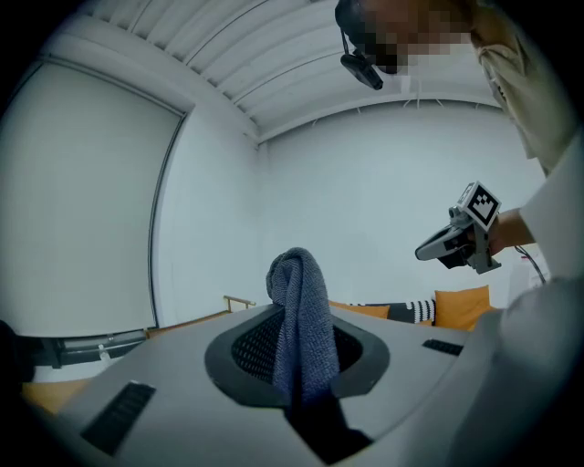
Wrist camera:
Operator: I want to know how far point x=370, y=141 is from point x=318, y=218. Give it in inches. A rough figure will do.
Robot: 40 in
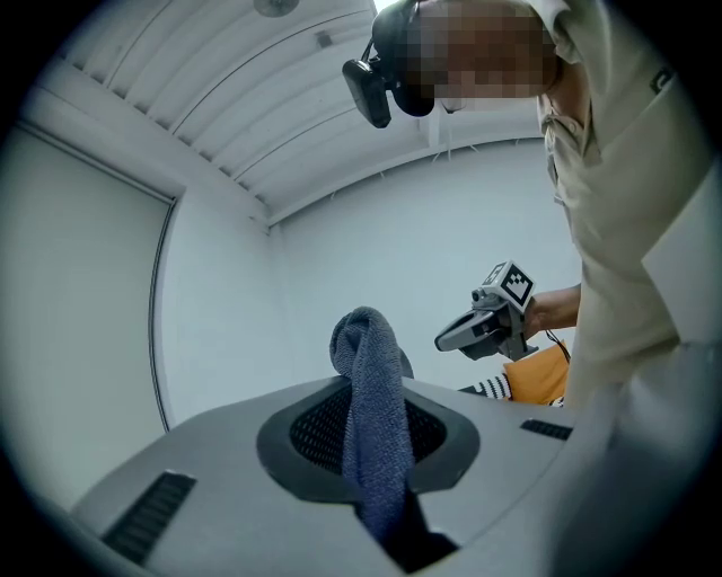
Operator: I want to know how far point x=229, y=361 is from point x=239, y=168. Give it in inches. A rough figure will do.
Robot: 62 in
